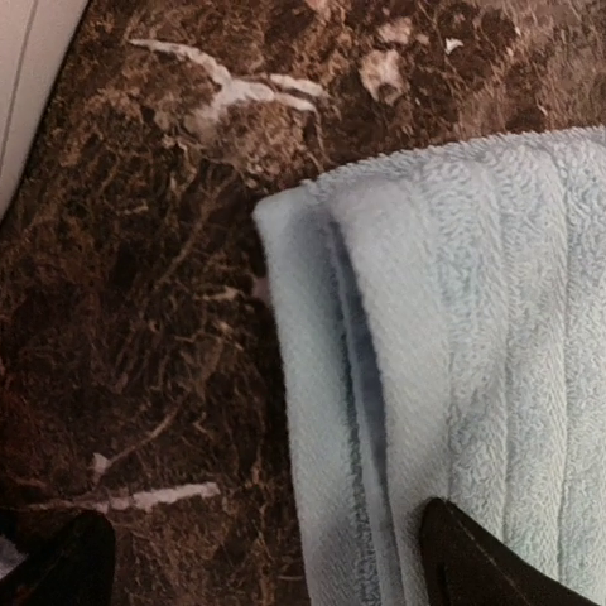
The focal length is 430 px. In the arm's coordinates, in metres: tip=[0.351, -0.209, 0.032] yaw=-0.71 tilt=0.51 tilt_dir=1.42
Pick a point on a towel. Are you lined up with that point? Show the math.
Towel: at (472, 302)
Spot straight below the gripper: (287, 502)
Gap right in the image ≈ 0.045 m
Gap up in the image ≈ 0.053 m
Image right, in the arm's axes = (cos(yaw), sin(yaw)) = (cos(-0.71), sin(-0.71)) = (0.758, -0.652)
Image up, in the arm's axes = (-sin(yaw), cos(yaw)) = (0.652, 0.758)
Move = gap right · image right + gap up · image up = 0.045 · (0.758, -0.652) + 0.053 · (0.652, 0.758) = (0.069, 0.011) m
Target = tip + move = (0.351, -0.209) + (0.069, 0.011) = (0.420, -0.198) m
Length of the move = √(0.069² + 0.011²) = 0.070 m
Lined up (within 0.02 m)? 0.070 ≥ 0.02, so no
